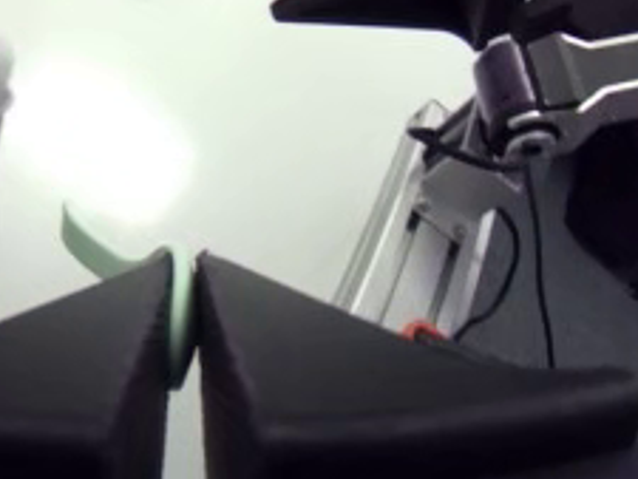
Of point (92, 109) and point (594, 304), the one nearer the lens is point (92, 109).
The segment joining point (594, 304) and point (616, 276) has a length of 18.6 cm.
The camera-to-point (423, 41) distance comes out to 63.0 cm.
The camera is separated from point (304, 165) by 48.9 cm.
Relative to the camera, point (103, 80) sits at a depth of 42.4 cm.
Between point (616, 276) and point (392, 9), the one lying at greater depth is point (616, 276).
